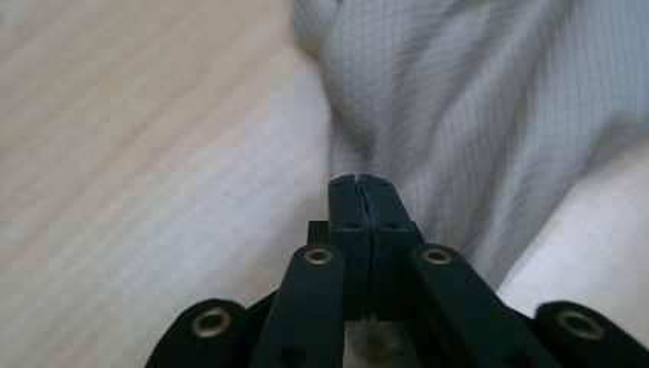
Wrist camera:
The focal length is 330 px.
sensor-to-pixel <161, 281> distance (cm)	11.3
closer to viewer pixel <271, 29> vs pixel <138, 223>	pixel <138, 223>
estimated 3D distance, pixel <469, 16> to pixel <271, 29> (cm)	7.7
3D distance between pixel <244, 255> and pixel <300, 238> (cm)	2.0
